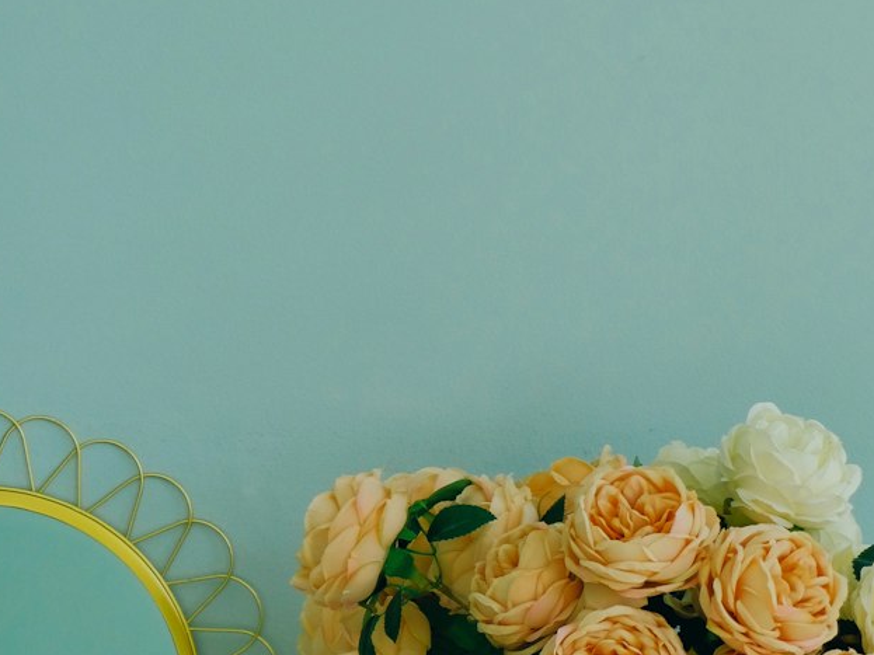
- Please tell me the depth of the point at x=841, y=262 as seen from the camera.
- Around 69.9 in.
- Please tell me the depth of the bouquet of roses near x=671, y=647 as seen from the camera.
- Around 56.1 in.
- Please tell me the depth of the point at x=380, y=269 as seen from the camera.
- Around 68.8 in.
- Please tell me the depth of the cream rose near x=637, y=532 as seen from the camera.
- Around 56.5 in.
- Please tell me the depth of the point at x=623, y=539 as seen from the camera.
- Around 56.6 in.
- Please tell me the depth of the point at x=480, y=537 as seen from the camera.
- Around 59.5 in.
